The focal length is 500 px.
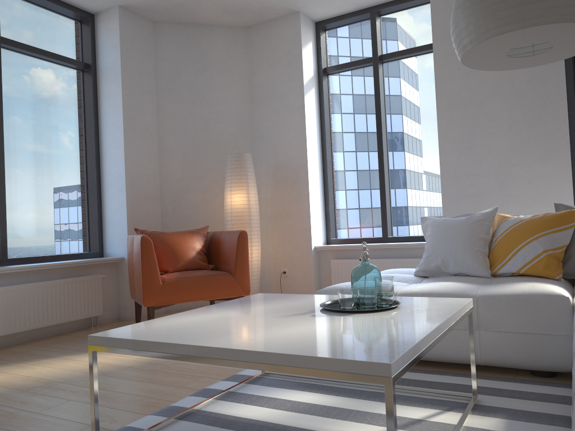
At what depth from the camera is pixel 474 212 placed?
4.23 m

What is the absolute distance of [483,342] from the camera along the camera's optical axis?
246 cm

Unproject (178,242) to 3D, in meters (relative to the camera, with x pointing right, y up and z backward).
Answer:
(-0.92, -0.23, -4.20)

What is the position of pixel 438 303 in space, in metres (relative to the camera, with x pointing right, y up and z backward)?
(0.61, -0.36, -2.03)

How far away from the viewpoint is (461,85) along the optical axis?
14.0ft

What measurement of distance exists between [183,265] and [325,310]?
7.58 ft

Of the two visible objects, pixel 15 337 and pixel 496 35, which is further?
pixel 15 337

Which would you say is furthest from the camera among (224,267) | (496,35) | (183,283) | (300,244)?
(300,244)

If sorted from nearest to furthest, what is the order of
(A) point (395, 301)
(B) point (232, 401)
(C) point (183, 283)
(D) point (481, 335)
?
(A) point (395, 301), (B) point (232, 401), (D) point (481, 335), (C) point (183, 283)

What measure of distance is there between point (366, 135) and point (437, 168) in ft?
2.67

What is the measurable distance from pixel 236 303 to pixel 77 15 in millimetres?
3846

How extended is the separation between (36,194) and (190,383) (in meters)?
2.71

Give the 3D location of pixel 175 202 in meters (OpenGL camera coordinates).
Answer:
(-1.15, 0.13, -5.12)

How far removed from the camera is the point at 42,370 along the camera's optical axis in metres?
3.03

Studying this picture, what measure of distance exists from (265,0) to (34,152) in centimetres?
257

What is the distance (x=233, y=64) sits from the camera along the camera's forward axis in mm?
5340

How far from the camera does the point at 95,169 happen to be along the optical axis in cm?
483

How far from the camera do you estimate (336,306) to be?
6.85ft

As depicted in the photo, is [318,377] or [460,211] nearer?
[318,377]

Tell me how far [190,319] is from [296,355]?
0.76 metres

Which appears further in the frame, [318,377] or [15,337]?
[15,337]

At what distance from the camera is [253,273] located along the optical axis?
4.80m

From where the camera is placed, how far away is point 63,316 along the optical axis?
410 centimetres
